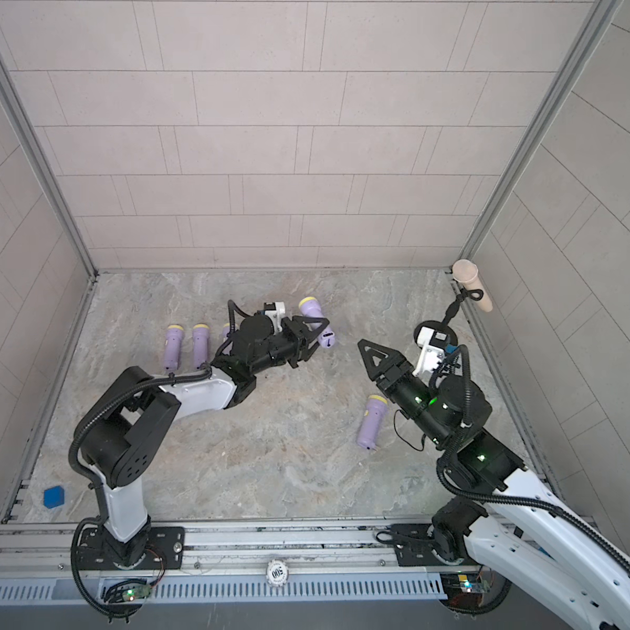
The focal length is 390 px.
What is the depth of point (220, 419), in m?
0.904
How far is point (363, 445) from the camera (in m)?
0.853
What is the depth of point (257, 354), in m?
0.701
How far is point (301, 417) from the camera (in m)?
0.908
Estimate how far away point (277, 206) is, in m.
1.080
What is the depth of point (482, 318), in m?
1.140
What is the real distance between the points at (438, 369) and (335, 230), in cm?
60.4
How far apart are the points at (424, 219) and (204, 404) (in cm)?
85.9
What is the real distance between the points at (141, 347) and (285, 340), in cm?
45.3
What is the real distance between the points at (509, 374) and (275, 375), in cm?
62.0
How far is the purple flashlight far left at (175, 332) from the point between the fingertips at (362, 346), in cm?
50.2
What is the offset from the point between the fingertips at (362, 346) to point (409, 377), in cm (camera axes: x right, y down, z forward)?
5.7, 4.2, -7.7
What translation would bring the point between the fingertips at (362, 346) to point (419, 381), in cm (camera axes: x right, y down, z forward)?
7.4, 4.8, -7.5
